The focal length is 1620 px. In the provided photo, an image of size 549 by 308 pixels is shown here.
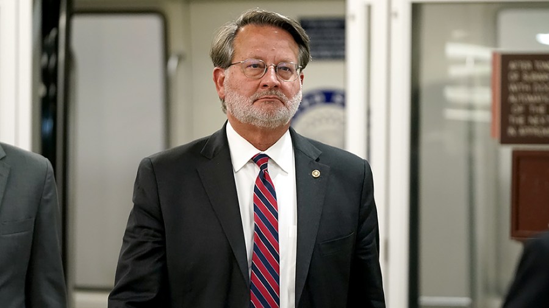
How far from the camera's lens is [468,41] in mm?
7258

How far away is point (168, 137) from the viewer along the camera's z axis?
37.1ft

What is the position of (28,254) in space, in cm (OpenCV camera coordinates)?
(-80, 33, 529)

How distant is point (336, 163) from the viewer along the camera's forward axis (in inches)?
207

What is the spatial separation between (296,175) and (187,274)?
0.53 m

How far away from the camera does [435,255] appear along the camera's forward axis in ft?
24.4

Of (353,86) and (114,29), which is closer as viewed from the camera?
(353,86)

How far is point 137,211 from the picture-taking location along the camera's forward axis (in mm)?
4906

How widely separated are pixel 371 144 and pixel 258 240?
2.54 metres

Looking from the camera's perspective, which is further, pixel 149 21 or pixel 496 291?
pixel 149 21

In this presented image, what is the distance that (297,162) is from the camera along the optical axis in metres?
5.16

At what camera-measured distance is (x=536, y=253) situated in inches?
118

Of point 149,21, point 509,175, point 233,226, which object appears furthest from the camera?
point 149,21

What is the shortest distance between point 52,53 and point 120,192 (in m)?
2.84

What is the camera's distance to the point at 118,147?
11430 mm

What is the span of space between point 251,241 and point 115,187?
6.69m

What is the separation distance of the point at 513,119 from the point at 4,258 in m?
2.81

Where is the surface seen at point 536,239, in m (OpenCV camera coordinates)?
(0.49, 0.16, 3.05)

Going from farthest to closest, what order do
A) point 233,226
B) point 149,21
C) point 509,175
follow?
point 149,21, point 509,175, point 233,226

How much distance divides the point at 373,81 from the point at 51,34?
91.0 inches

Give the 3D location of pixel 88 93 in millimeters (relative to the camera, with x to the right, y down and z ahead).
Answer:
(-1313, -428, 11398)

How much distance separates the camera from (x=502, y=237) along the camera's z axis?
7.29 meters

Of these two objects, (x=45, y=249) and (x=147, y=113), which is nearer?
(x=45, y=249)
